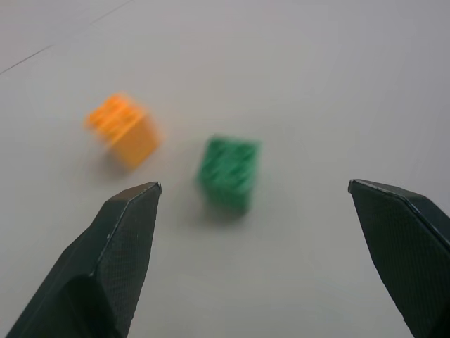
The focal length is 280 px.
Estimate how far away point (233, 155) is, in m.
0.162
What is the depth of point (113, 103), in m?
0.191
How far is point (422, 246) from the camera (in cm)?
6.4
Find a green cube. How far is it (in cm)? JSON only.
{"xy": [230, 171], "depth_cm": 15.8}
